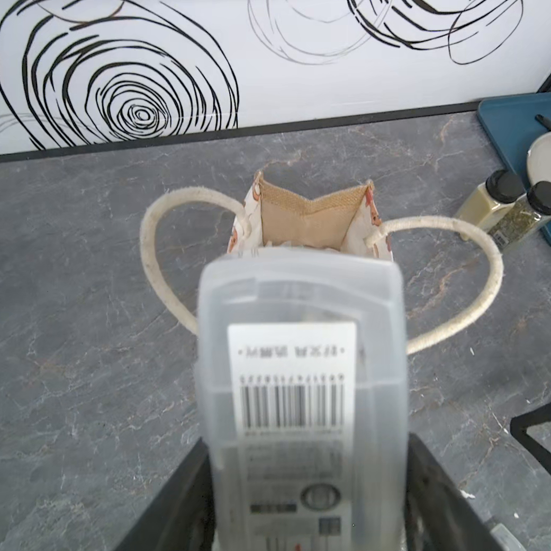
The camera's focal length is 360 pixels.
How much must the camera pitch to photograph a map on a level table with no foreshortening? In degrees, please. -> 23
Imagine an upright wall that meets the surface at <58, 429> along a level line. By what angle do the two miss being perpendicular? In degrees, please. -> 0
